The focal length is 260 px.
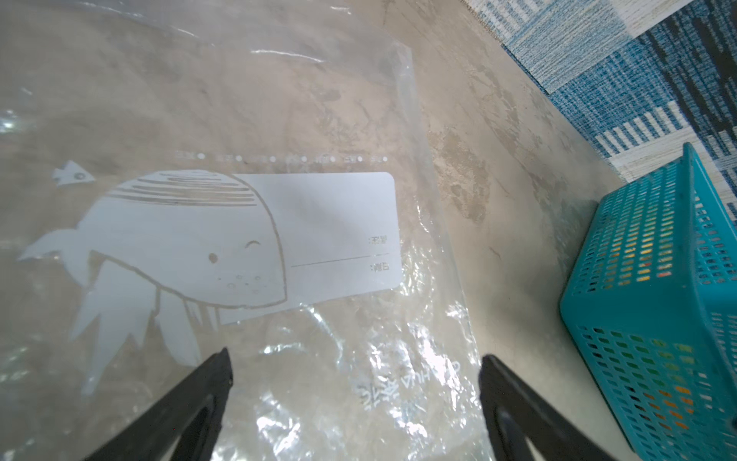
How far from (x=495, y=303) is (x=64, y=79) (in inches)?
12.68

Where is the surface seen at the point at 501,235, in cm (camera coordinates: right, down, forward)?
(15.2, 1.2, 26.8)

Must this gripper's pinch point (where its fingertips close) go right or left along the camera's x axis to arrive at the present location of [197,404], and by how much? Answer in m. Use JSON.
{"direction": "left", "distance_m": 0.048}

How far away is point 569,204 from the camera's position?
368 millimetres

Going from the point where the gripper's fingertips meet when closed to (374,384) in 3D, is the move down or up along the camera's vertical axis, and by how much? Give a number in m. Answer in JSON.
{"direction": "down", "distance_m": 0.044}

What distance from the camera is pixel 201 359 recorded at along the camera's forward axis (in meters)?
0.123

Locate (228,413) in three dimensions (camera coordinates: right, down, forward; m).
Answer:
(-0.061, 0.085, 0.123)

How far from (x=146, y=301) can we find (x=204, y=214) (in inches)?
1.81

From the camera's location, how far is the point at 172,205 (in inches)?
5.23

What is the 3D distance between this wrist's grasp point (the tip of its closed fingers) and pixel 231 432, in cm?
7.6

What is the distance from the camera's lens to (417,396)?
6.85 inches

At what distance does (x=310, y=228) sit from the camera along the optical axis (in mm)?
167

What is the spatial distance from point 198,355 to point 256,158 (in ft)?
0.344

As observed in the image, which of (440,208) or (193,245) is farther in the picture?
(440,208)

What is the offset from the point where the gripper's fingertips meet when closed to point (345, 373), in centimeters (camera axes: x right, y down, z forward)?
(-0.5, 3.3, 6.0)

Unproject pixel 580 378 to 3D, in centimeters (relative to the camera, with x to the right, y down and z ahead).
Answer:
(24.1, 15.5, 27.4)

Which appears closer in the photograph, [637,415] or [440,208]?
[440,208]

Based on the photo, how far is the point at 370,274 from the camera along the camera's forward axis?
180mm

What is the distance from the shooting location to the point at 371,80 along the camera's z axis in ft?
0.749

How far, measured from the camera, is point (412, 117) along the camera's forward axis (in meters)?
0.243

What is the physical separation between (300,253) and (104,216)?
0.306 ft

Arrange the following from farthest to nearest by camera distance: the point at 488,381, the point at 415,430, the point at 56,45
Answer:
the point at 415,430 > the point at 56,45 > the point at 488,381

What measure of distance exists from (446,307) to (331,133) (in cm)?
15.5

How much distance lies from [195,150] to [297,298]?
9.7cm

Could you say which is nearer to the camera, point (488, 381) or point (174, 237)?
point (488, 381)

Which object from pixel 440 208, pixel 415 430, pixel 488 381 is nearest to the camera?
pixel 488 381

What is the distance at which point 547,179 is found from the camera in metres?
0.353
